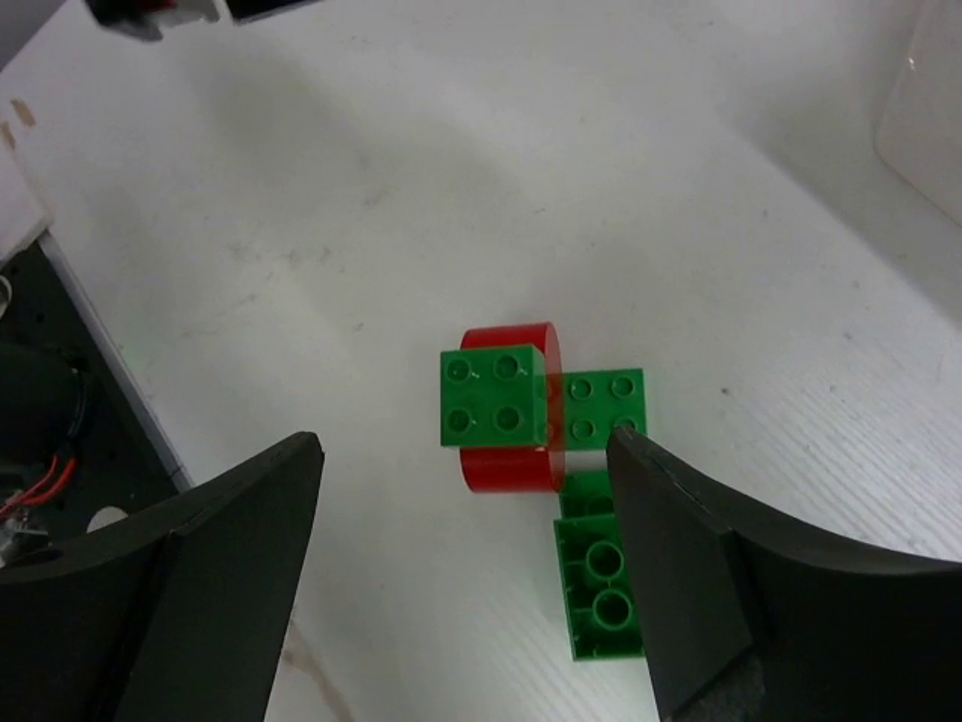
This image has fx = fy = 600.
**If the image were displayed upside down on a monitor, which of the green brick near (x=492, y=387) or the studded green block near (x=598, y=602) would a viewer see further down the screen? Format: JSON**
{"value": "the green brick"}

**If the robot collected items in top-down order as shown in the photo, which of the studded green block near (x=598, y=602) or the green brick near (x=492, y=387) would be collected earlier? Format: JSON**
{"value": "the green brick"}

